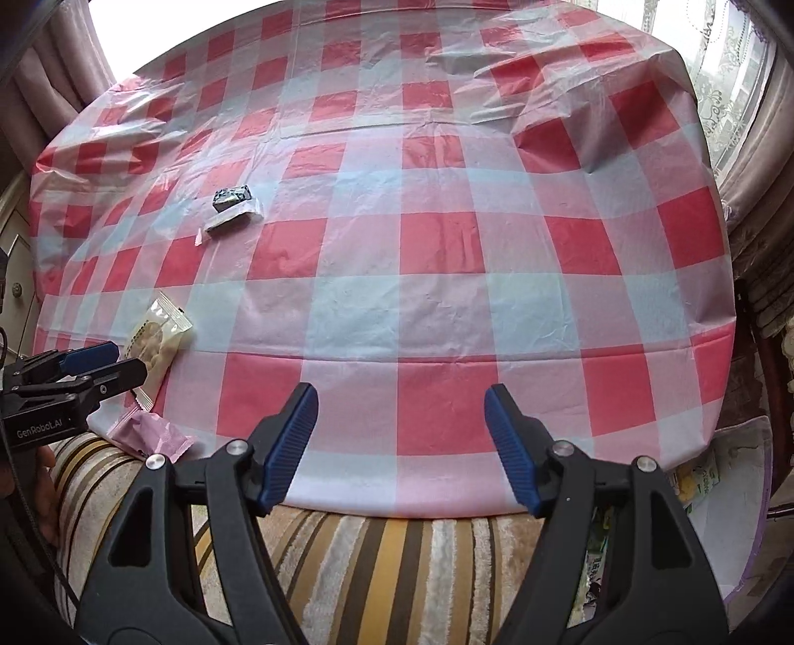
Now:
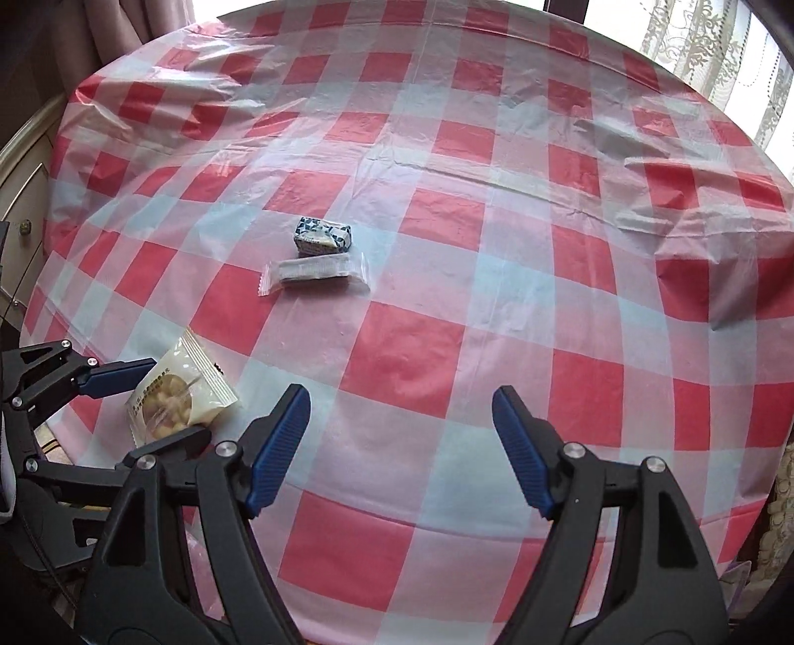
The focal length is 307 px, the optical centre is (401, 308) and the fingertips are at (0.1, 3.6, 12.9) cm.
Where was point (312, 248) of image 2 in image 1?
[224, 206]
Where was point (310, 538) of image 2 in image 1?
[234, 387]
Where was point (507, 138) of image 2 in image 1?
[368, 92]
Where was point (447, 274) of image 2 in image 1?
[315, 192]
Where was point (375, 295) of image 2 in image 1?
[266, 220]
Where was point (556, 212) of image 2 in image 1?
[407, 129]
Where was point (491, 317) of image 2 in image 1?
[347, 207]
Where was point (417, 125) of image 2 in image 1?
[297, 107]
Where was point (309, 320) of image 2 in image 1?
[227, 248]
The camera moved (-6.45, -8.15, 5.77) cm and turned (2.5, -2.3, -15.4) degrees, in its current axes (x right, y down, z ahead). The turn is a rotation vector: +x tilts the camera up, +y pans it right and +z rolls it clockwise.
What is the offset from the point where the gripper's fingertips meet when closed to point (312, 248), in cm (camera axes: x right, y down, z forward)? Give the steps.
In image 1: (224, 206)
Lens distortion: too large to triangulate
Estimated depth: about 18.5 cm
Right of the camera: about -5.6 cm
Down from the camera: about -3.8 cm
From the fingertips = (right, down, depth) - fingertips = (-5.6, -3.8, 18.5) - (0.1, 3.6, 12.9) = (-5.7, -7.4, 5.6) cm
Between the fingers? no
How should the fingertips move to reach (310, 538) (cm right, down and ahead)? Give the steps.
In image 1: (234, 387)
Lens distortion: too large to triangulate
Estimated depth: about 11.2 cm
Right of the camera: about -4.4 cm
Down from the camera: about 11.0 cm
From the fingertips = (right, down, depth) - fingertips = (-4.4, 11.0, 11.2) - (0.1, 3.6, 12.9) = (-4.5, 7.4, -1.7) cm
Between the fingers? no
